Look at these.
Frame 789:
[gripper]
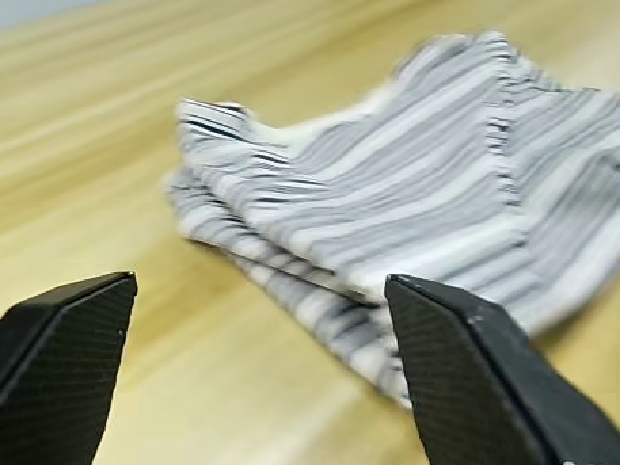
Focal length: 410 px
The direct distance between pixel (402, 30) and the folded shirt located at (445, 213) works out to 323 mm.
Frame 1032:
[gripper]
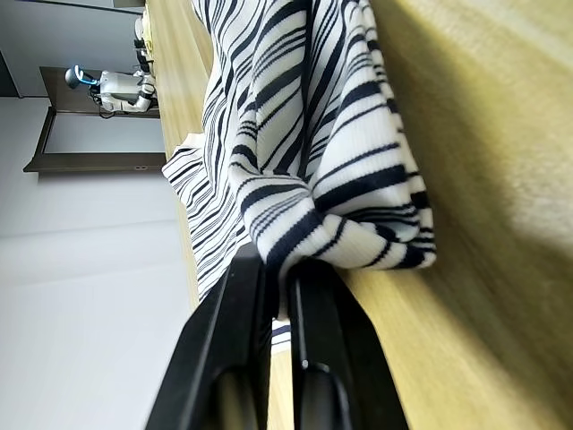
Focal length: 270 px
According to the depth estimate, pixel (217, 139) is 198 mm from the camera.
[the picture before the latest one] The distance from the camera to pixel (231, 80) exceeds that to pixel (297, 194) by 166 mm.
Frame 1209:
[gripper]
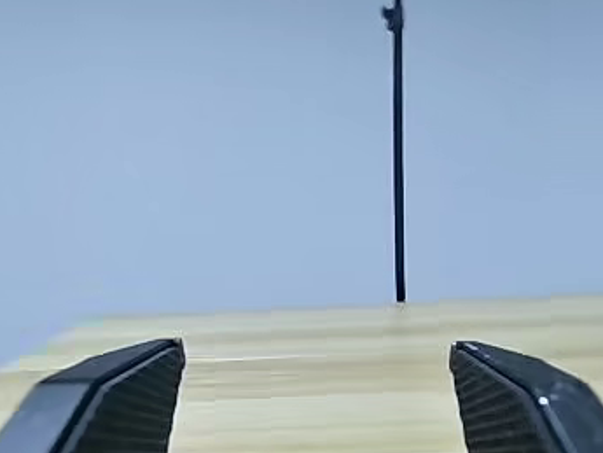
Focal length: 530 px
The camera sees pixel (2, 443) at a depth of 61 mm.
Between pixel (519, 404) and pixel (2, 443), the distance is 64 mm.
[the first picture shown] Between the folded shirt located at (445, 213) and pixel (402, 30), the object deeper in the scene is pixel (402, 30).
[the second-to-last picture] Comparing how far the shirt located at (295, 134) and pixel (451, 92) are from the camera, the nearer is pixel (451, 92).
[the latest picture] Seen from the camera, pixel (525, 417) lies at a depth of 64 mm.
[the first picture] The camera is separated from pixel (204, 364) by 165 mm.
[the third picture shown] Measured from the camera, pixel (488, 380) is 78 mm away.
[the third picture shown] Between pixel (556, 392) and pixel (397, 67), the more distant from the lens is pixel (397, 67).
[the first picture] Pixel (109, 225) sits 240 mm from the camera.
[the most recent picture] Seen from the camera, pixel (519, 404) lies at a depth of 65 mm.
